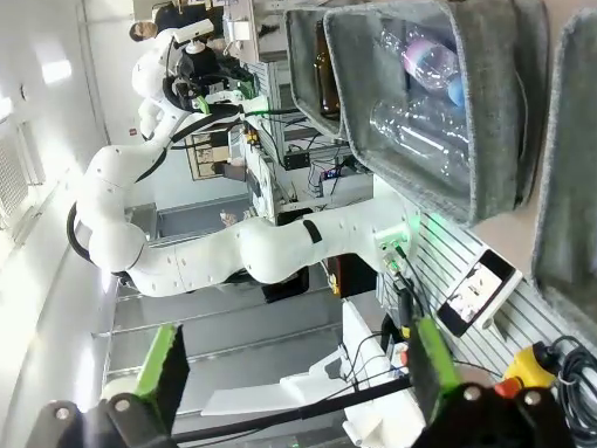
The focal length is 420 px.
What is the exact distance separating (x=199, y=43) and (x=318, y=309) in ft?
12.147

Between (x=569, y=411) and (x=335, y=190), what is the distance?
6.723 feet

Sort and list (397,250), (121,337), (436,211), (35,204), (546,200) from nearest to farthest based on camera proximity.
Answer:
(546,200) → (436,211) → (397,250) → (35,204) → (121,337)

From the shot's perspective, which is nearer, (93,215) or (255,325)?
(93,215)

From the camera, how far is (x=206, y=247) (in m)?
0.856

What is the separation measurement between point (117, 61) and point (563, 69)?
5.327 m

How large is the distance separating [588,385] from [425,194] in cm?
37.0

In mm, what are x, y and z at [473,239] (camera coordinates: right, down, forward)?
(325, 30, 736)

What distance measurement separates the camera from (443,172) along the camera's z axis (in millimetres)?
485

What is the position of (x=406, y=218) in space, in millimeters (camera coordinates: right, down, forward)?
(249, -13, 946)

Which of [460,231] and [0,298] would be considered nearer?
[460,231]

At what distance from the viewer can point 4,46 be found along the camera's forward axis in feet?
8.067

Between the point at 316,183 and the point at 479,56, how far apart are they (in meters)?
2.136

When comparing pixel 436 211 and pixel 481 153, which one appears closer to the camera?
pixel 481 153

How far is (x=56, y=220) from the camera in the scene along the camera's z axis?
125.96 inches

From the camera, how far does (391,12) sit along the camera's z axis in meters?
0.379

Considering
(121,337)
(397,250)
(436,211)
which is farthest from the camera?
(121,337)

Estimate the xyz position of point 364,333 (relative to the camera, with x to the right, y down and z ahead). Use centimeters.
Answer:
(18.2, 30.3, 112.4)

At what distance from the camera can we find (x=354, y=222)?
0.954 meters

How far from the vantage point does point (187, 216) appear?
4.649 meters

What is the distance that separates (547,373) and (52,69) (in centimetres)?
428.8

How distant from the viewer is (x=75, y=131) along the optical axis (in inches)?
152.03

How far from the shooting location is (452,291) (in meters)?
0.692
